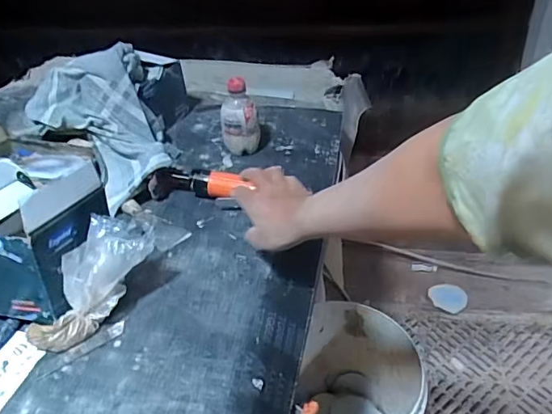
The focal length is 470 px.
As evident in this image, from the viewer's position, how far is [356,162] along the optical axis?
1.41 meters

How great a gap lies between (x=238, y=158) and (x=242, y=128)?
0.190 feet

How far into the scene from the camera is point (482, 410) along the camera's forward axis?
3.780 ft

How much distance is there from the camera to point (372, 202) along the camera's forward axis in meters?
0.39

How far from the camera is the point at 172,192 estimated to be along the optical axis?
77.8 cm

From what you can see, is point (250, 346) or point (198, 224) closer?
point (250, 346)

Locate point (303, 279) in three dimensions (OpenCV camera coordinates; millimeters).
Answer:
(62, 164, 1058)

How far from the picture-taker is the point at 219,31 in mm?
1676

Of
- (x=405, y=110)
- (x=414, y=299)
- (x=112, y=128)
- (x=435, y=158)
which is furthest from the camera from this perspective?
(x=405, y=110)

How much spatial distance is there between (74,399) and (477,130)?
18.01 inches

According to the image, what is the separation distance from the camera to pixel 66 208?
0.54 metres

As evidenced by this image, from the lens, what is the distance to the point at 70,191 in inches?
21.43

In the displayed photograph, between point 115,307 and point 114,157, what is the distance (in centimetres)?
32.8

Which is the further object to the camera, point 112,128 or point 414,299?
point 414,299

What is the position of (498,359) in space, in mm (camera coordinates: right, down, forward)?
(603, 414, 1262)

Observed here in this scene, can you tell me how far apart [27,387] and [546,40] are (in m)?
1.28

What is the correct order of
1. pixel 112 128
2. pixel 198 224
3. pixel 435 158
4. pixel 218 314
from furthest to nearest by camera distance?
pixel 112 128, pixel 198 224, pixel 218 314, pixel 435 158

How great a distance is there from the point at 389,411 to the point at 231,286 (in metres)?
0.68

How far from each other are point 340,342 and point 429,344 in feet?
1.35

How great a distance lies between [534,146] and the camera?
0.23m

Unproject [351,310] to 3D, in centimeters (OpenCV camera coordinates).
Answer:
(16.0, 21.9, 99.3)

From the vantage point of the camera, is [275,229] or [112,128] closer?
[275,229]

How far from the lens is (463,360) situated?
1.26m
